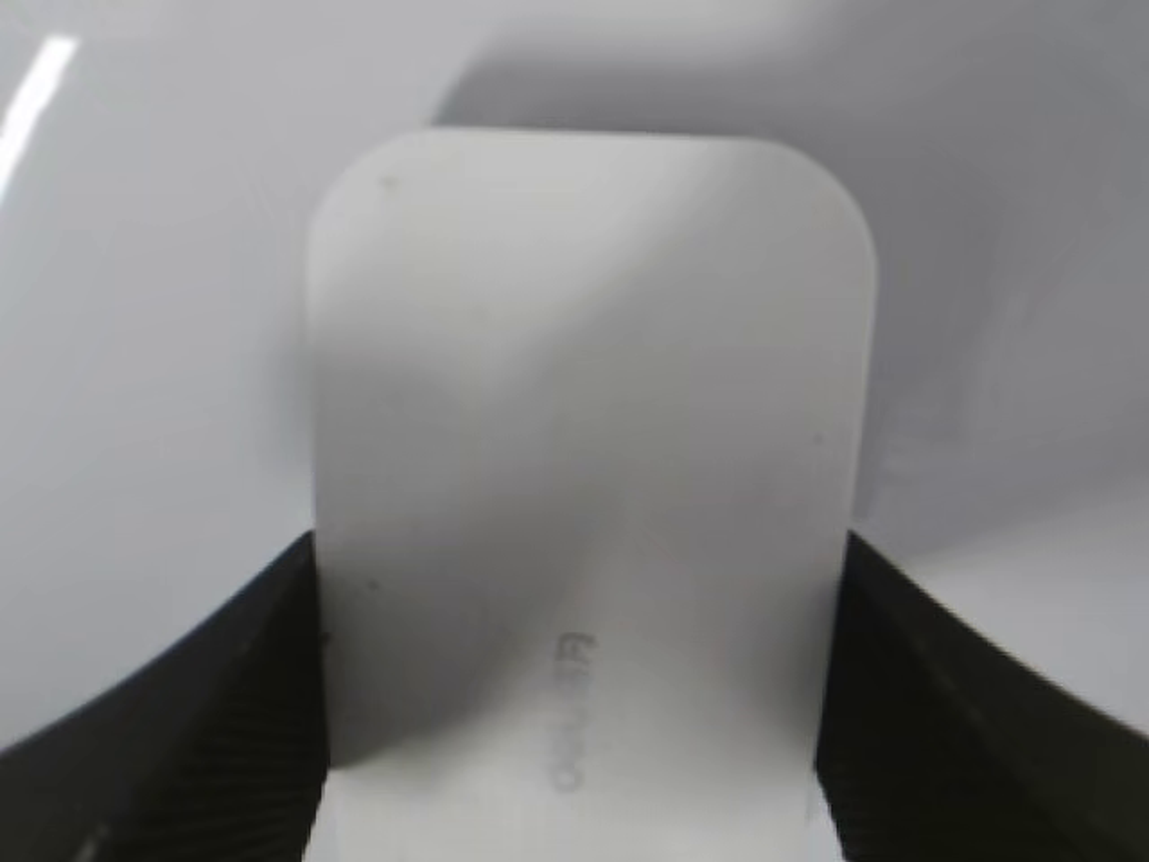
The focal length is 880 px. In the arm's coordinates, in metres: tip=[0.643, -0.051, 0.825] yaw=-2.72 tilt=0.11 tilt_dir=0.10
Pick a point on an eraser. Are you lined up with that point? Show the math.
Eraser: pixel (586, 449)
Going straight down, the gripper lands at: (570, 583)
Gap right in the picture ≈ 0.003 m
Gap up in the picture ≈ 0.027 m
Picture right, in the arm's axes = (cos(yaw), sin(yaw)) = (cos(-2.72), sin(-2.72)) = (-0.912, -0.409)
Picture up, in the arm's axes = (-sin(yaw), cos(yaw)) = (0.409, -0.912)
Move = gap right * picture right + gap up * picture up = 0.003 * (-0.912, -0.409) + 0.027 * (0.409, -0.912) = (0.008, -0.026) m
Target = tip + move = (0.643, -0.051) + (0.008, -0.026) = (0.651, -0.077) m
Length of the move = sqrt(0.008^2 + (-0.026)^2) = 0.027 m
Lined up (within 0.02 m)? 0.027 >= 0.02, so no
